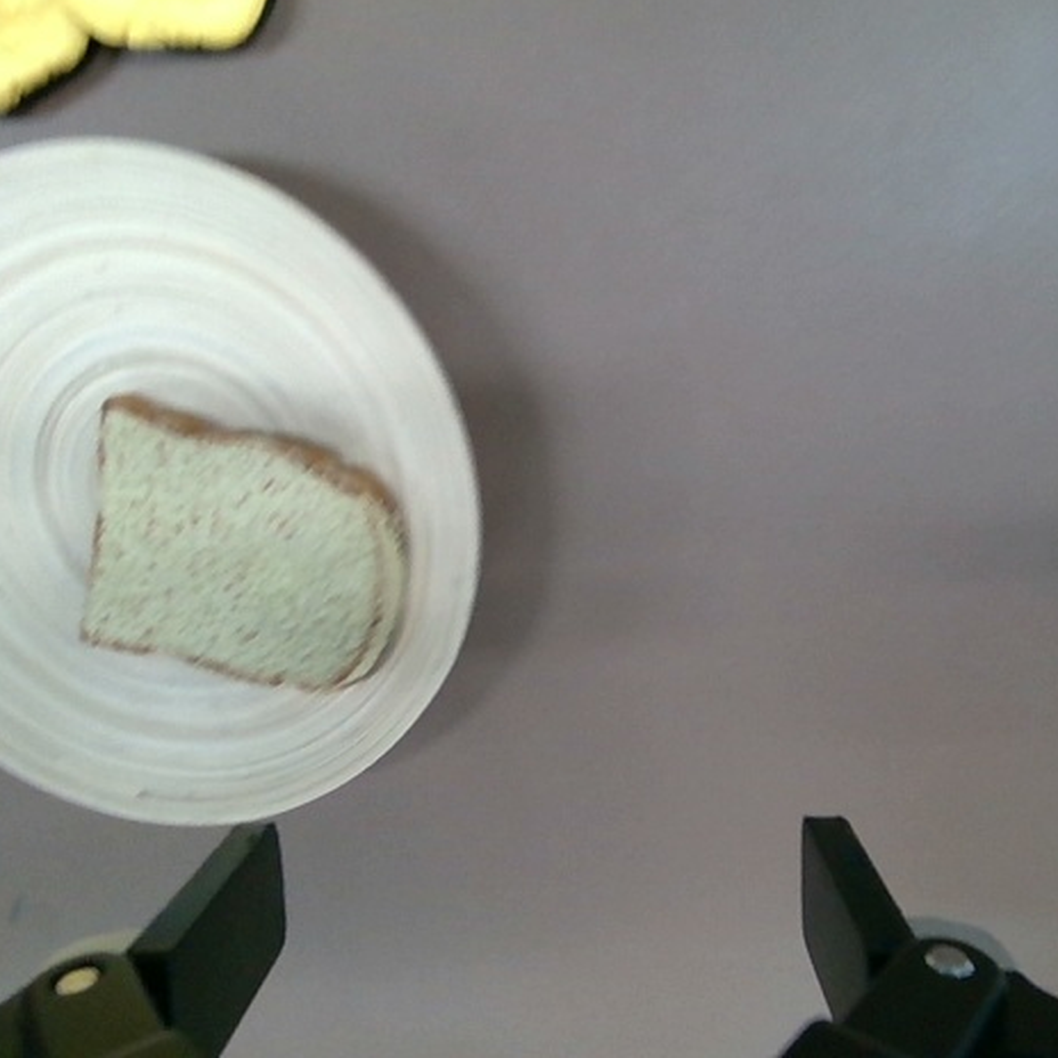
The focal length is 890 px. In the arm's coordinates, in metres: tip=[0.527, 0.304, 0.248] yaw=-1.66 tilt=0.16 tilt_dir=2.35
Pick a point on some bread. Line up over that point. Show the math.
Bread: pixel (247, 550)
Going straight down, the gripper lands at: (626, 519)
Offset right in the picture ≈ -0.164 m
Offset up in the picture ≈ -0.009 m
Picture right, in the arm's axes = (cos(yaw), sin(yaw)) = (cos(-1.66), sin(-1.66)) = (-0.089, -0.996)
Picture up, in the arm's axes = (-sin(yaw), cos(yaw)) = (0.996, -0.089)
Move = offset right × picture right + offset up × picture up = -0.164 × (-0.089, -0.996) + (-0.009) × (0.996, -0.089) = (0.006, 0.164) m
Goal = tip + move = (0.527, 0.304) + (0.006, 0.164) = (0.533, 0.468) m
Distance to move = √(0.006² + 0.164²) = 0.164 m
Lined up before moving (within 0.02 m)? 0.164 ≥ 0.02, so no
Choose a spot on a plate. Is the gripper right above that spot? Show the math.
Plate: pixel (71, 272)
Going straight down, the gripper lands at: (626, 519)
Offset right in the picture ≈ -0.231 m
Offset up in the picture ≈ 0.111 m
Picture right, in the arm's axes = (cos(yaw), sin(yaw)) = (cos(-1.66), sin(-1.66)) = (-0.089, -0.996)
Picture up, in the arm's axes = (-sin(yaw), cos(yaw)) = (0.996, -0.089)
Move = offset right × picture right + offset up × picture up = -0.231 × (-0.089, -0.996) + 0.111 × (0.996, -0.089) = (0.131, 0.220) m
Goal = tip + move = (0.527, 0.304) + (0.131, 0.220) = (0.658, 0.524) m
Distance to move = √(0.131² + 0.220²) = 0.256 m
Lined up (within 0.02 m)? 0.256 ≥ 0.02, so no
